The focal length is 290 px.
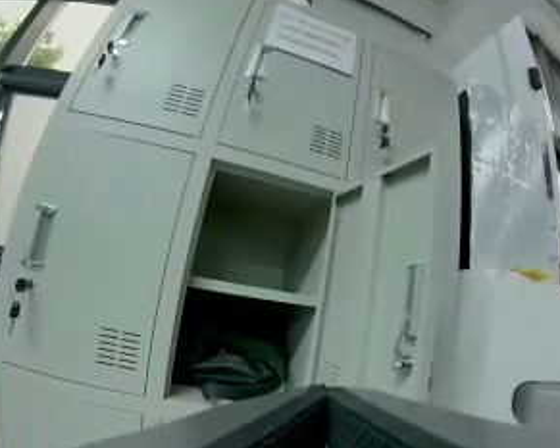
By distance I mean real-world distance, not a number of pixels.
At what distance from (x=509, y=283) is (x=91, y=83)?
1.014 m

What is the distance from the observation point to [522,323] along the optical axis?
1.815ft

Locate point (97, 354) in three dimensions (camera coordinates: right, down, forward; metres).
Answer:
(-0.301, 0.204, 0.415)

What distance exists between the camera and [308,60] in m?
0.622

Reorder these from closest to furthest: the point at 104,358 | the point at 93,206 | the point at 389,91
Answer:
1. the point at 104,358
2. the point at 93,206
3. the point at 389,91

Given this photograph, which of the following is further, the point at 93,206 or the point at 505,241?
the point at 505,241

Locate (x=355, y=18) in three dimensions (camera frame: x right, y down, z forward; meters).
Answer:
(0.361, -1.095, 1.331)

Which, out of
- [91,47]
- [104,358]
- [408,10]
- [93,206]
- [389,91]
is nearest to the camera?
[104,358]

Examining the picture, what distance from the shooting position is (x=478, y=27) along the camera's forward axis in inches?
46.69

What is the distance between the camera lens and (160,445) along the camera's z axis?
6.1 cm

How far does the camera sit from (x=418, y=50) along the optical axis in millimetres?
1390

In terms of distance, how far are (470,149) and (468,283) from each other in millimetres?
409

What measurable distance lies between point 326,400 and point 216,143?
505 millimetres

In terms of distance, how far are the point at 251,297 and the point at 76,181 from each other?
1.194ft

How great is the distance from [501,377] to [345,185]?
590mm

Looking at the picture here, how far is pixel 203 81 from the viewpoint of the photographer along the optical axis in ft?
1.813

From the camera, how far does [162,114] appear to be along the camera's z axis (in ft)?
1.712

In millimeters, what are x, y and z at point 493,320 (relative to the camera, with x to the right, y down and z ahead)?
(485, 220, 537)

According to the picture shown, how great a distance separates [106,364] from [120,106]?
449 mm

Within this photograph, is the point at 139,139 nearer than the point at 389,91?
Yes

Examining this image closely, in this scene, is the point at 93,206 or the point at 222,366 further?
the point at 222,366

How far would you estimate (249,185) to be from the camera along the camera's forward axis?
0.644 meters

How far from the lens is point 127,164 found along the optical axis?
0.489 m
